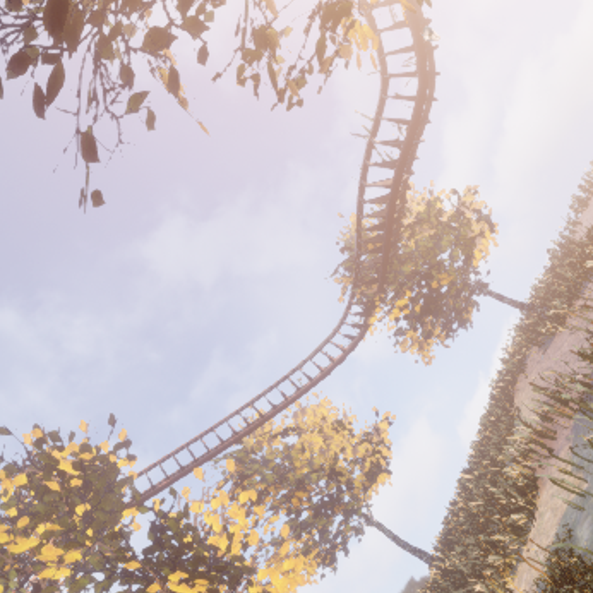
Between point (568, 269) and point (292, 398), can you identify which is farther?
point (292, 398)

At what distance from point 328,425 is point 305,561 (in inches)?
295

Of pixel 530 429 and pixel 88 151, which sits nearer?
pixel 88 151

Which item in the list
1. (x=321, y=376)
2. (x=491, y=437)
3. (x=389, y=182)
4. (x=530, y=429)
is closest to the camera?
(x=530, y=429)

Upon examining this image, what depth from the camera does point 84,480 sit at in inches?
905

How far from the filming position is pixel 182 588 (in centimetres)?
1715

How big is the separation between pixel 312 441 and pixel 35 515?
16915mm

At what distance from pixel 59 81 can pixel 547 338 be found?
2396cm

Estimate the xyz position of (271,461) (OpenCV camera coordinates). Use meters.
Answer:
(-1.40, 9.74, 31.52)

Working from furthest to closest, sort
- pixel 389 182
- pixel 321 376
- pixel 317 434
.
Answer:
pixel 317 434 → pixel 321 376 → pixel 389 182

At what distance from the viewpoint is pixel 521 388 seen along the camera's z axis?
91.2ft

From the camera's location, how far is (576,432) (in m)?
14.6

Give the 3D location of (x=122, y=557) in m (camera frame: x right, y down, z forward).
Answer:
(-5.48, 8.33, 17.13)

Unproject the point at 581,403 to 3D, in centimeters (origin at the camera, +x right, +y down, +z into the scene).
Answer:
(755, 286, 1402)

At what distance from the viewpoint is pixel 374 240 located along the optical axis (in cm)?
2537

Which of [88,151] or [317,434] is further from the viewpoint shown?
[317,434]

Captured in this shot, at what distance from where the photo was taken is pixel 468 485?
27606 millimetres

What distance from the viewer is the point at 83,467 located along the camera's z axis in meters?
23.4

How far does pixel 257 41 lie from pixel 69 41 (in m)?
3.31

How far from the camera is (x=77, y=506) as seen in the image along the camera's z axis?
22.6 meters

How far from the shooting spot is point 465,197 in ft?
89.2

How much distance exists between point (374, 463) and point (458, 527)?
643cm

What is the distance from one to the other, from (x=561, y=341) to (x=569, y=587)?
49.5ft
